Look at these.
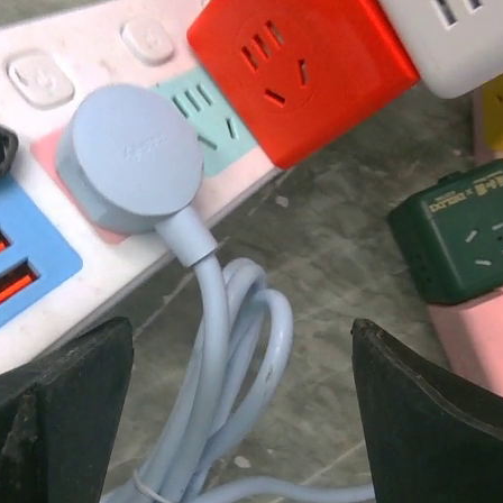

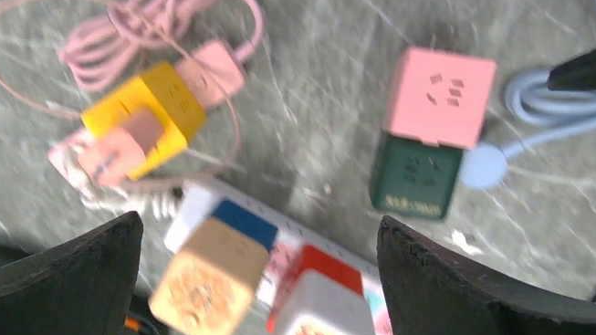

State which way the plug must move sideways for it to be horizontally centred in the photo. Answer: right
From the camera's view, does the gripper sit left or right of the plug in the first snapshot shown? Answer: left
